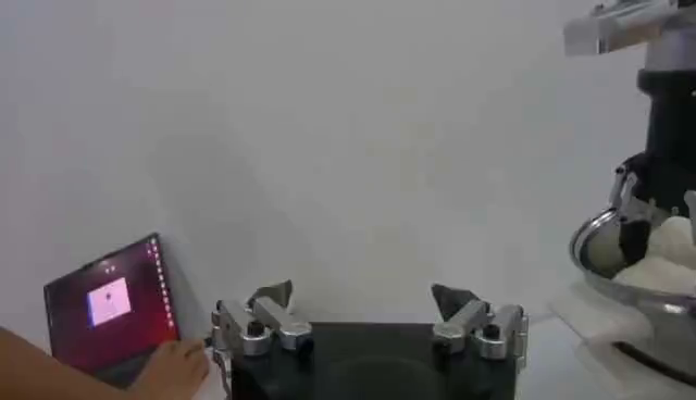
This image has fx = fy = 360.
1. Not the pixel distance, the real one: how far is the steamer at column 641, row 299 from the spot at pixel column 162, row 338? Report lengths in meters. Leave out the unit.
0.811
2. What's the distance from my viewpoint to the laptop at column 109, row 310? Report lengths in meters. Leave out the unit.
0.805
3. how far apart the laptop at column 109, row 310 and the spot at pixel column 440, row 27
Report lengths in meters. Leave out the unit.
0.901
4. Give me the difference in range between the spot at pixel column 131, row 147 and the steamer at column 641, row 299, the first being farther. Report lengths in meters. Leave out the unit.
0.503
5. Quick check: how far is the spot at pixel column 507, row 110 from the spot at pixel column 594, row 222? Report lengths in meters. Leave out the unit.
0.260
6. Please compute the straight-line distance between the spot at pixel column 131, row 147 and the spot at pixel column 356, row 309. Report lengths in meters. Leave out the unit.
0.589
